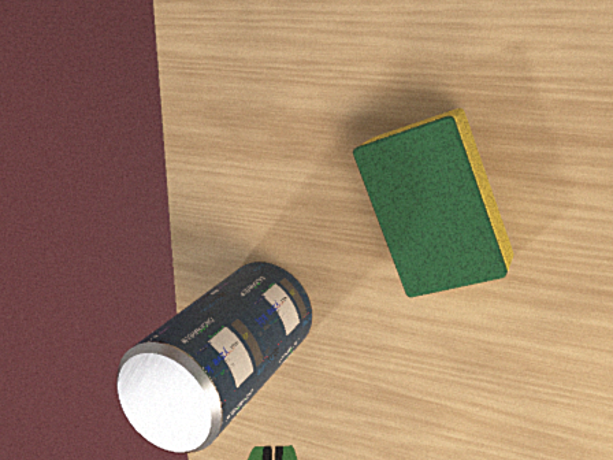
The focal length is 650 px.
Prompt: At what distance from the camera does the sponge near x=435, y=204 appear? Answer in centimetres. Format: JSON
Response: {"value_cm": 34.7}

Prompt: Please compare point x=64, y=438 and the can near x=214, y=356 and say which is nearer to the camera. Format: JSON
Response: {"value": "can near x=214, y=356"}

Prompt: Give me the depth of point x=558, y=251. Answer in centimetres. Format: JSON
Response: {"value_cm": 35.9}

